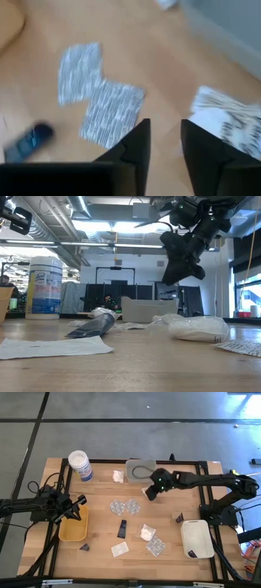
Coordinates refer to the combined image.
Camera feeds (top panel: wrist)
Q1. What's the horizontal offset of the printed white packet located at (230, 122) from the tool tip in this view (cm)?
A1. From here, 7.5 cm right.

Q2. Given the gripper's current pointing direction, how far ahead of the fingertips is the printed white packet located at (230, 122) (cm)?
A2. About 7.2 cm, forward only.

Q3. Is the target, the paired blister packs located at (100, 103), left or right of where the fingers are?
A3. It's left for the paired blister packs located at (100, 103).

